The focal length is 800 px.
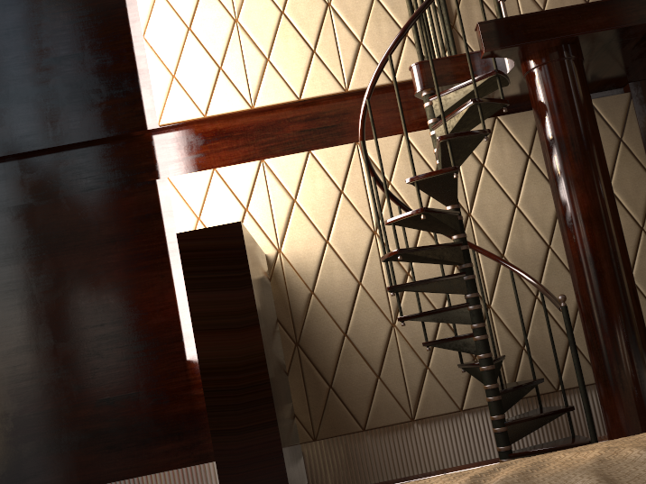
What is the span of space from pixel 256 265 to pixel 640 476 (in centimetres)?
248

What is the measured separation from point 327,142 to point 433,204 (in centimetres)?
79

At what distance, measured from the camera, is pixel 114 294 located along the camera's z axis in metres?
4.98

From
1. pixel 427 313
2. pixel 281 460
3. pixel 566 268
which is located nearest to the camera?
pixel 281 460

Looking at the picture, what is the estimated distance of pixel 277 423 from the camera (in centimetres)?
363

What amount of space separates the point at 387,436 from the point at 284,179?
170cm

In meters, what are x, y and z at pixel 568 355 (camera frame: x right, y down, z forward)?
(1.51, 0.70, 4.83)

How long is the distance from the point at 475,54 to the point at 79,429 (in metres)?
3.20

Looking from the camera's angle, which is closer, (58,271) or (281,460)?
(281,460)

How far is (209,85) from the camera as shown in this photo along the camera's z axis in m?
5.13

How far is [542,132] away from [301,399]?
2.11 metres

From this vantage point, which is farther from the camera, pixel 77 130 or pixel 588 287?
pixel 77 130

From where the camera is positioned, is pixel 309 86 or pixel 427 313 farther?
pixel 309 86

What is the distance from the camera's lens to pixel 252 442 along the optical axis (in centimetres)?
362

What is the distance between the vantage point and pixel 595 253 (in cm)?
399

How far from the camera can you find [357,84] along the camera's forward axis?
511 cm

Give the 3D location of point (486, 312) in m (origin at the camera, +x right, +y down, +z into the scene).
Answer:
(0.98, 0.42, 4.74)

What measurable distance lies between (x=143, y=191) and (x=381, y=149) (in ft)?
4.97

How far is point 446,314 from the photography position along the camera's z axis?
4.39 m

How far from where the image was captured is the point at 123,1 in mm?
5254

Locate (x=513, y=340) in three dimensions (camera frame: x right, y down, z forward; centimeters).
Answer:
(117, 60, 486)

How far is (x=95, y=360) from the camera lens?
16.2 ft

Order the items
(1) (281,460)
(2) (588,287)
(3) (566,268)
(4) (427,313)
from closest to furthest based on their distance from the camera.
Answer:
(1) (281,460), (2) (588,287), (4) (427,313), (3) (566,268)
